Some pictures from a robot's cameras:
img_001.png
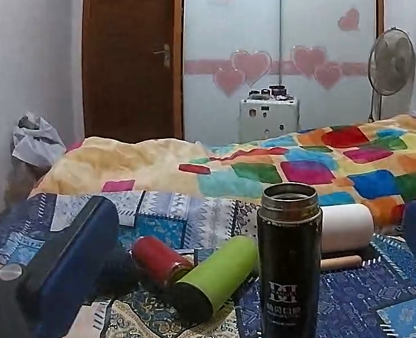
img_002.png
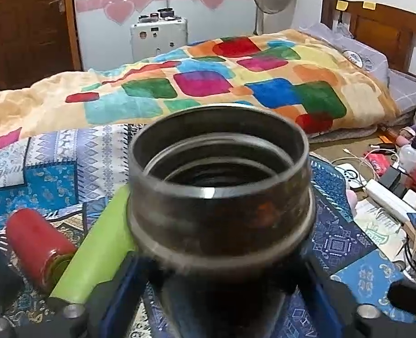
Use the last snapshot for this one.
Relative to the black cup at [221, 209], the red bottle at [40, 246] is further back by 0.6 feet.
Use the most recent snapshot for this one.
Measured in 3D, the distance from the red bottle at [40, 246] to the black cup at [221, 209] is 0.8 feet.
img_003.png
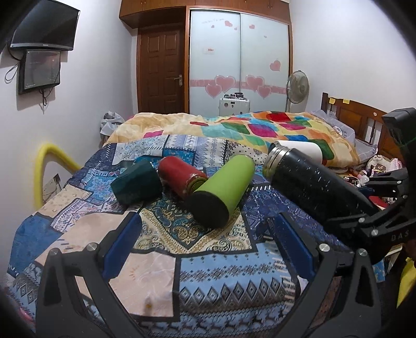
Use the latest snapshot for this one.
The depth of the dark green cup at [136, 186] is 0.8 feet.
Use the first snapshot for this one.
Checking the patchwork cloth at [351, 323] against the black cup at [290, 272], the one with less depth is the black cup.
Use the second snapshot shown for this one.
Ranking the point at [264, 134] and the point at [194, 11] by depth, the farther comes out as the point at [194, 11].
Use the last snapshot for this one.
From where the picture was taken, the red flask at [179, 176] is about 0.9 feet away.
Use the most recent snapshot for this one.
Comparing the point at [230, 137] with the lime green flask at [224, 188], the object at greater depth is the point at [230, 137].
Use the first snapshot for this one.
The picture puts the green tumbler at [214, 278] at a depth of 1.4 feet.
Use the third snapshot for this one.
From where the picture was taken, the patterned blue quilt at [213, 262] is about 0.5 feet away.
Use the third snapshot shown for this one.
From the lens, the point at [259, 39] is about 5.2 feet away.
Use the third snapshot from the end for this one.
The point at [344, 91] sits 7.6 feet from the camera.
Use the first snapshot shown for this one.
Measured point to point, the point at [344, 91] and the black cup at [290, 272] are 7.6 feet apart.
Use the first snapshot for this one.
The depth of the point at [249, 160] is 3.6 feet.
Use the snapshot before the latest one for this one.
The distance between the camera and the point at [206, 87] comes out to 2.6 feet.
